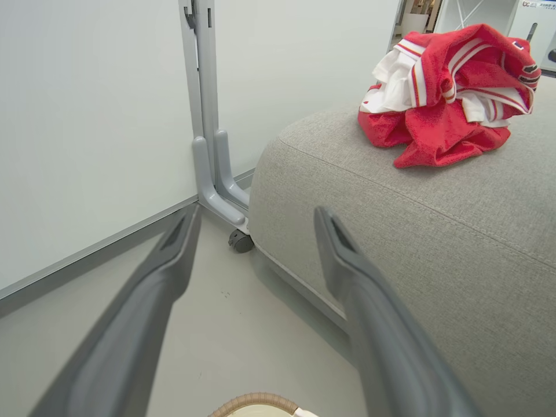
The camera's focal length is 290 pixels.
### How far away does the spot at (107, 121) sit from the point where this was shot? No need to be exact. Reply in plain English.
The spot at (107, 121) sits about 48 cm away.

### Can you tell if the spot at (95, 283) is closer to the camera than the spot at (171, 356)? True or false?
False.

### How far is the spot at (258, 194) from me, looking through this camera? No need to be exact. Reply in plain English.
50 cm.

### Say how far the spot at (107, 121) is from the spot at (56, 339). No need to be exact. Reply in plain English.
My estimate is 41 cm.

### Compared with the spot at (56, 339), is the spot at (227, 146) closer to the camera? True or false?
False.

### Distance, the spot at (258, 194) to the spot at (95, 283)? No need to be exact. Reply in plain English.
41 cm

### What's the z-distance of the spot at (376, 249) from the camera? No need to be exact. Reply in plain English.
I'd say 36 cm.

